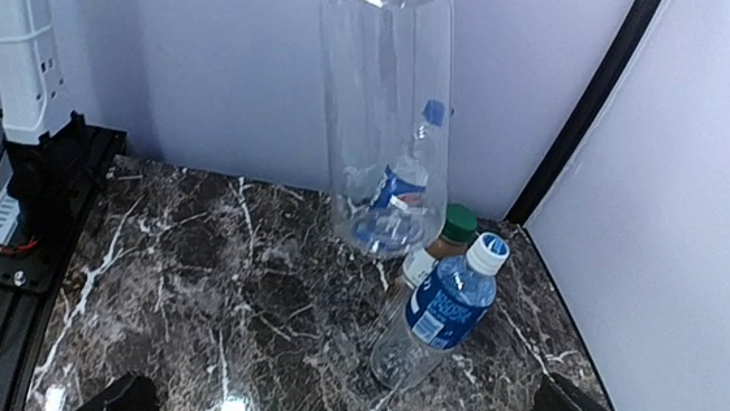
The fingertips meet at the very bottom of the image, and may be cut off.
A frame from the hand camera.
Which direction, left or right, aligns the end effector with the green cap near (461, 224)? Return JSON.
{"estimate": "right"}

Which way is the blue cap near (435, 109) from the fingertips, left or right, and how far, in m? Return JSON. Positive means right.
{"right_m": 0.046}

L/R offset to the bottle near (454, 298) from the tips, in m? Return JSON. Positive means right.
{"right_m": 0.092}

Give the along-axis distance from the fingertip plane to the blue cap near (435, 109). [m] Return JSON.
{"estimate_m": 0.157}

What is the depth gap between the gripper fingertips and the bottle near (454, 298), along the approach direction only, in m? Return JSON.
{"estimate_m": 0.217}

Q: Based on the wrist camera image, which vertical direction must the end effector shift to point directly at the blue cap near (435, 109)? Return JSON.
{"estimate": "up"}

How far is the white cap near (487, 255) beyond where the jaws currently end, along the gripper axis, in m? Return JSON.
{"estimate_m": 0.223}

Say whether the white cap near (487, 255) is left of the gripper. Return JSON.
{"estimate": false}

